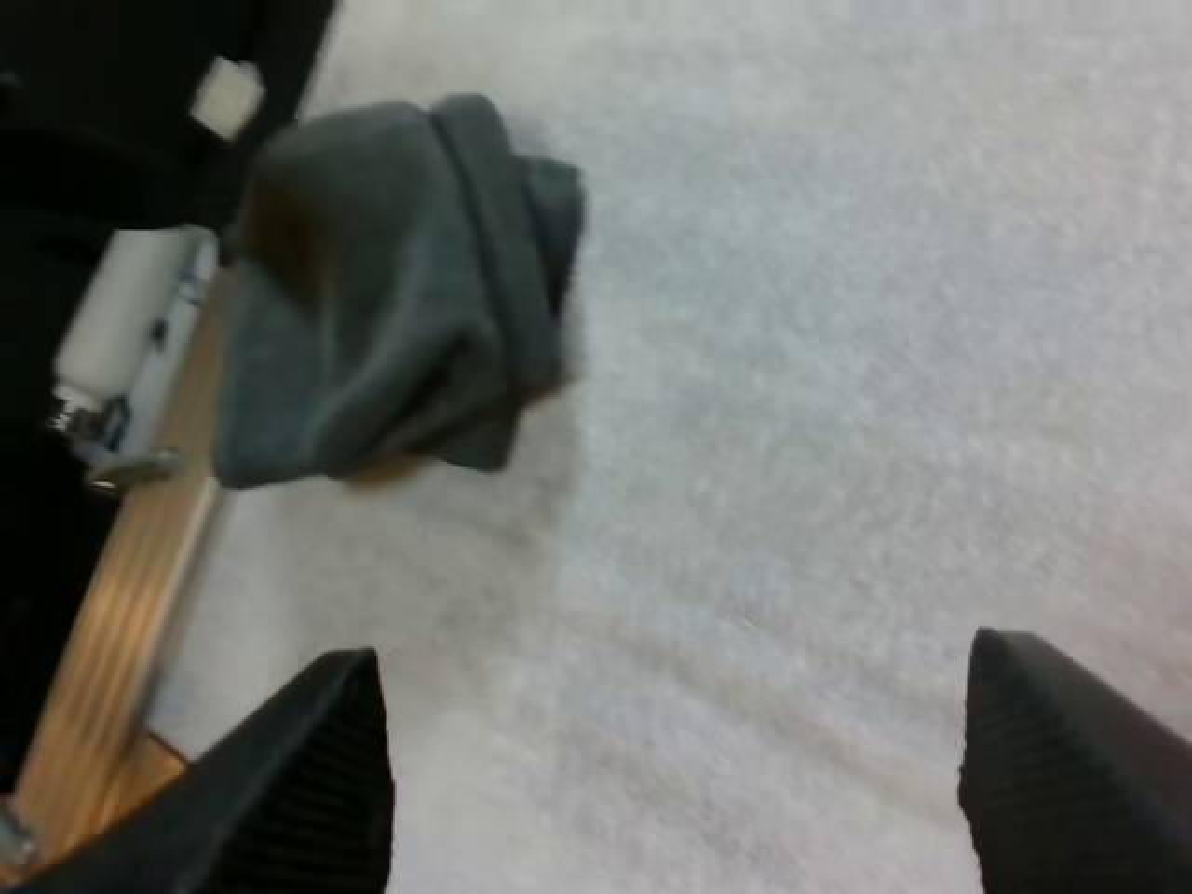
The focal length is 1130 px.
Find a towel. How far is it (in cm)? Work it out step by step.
Position in the image: (403, 246)
Edges: (385, 458), (418, 108)
Size in pixels = √((418 - 385)² + (458 - 108)²) = 352 px
True size ≈ 15.9 cm
Distance = focal length × true size / size in pixels = 1130 × 15.9 / 352 = 51.0 cm
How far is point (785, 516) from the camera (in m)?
0.43
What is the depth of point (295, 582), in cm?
58.7
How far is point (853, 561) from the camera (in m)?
0.41
